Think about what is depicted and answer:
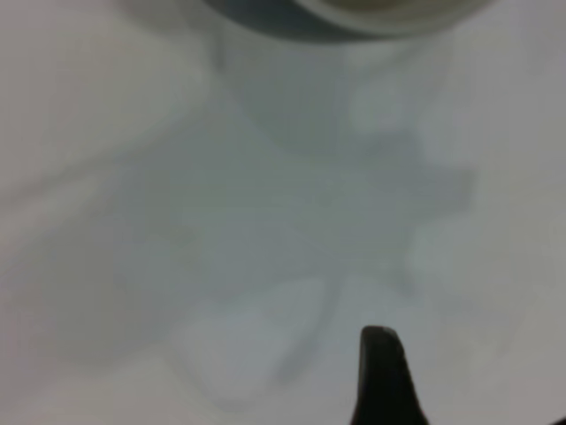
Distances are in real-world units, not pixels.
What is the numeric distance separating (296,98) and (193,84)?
0.127 feet

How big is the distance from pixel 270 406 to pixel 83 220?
12.7 centimetres

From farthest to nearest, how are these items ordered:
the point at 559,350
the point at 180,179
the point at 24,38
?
the point at 559,350 → the point at 180,179 → the point at 24,38

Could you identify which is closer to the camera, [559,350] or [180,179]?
[180,179]

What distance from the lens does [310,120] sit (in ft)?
0.68

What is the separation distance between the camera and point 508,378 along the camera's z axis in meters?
0.30

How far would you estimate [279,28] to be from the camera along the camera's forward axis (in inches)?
7.44

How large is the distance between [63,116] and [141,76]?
0.03m

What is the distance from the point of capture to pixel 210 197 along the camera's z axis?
20.7 cm

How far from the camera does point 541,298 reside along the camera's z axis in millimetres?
280

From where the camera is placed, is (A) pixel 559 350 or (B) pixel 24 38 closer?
(B) pixel 24 38

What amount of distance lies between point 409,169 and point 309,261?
57mm

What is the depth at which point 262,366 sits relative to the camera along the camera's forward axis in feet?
0.81

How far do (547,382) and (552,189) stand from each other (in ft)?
0.41

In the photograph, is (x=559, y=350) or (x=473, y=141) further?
(x=559, y=350)

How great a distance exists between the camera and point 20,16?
0.17m

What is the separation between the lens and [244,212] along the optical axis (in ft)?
0.70

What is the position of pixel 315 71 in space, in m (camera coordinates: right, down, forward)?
(0.014, -0.054, 0.199)

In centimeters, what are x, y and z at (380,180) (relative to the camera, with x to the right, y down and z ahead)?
(4.3, -1.5, 22.5)

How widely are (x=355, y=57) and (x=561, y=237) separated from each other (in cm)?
14.6

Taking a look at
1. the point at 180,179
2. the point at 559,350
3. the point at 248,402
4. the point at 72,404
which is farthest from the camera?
the point at 559,350

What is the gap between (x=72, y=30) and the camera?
0.17m

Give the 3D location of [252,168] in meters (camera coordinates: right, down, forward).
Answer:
(-0.010, -0.019, 0.207)
